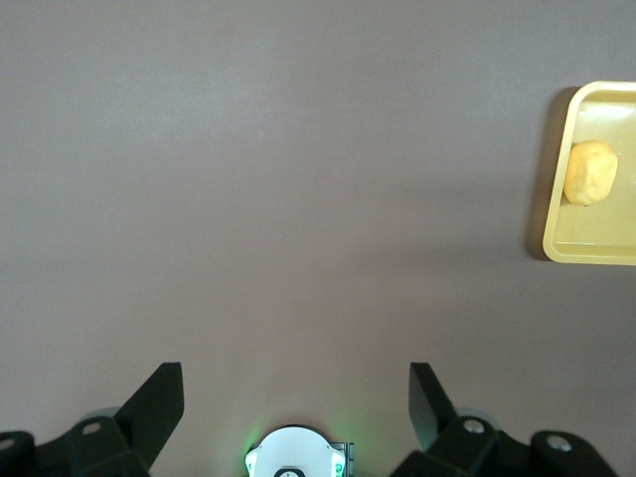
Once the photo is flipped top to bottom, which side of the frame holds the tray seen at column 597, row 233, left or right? Right
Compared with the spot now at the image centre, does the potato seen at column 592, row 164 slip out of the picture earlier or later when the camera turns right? Later
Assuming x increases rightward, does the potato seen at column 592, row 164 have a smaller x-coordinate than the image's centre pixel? No
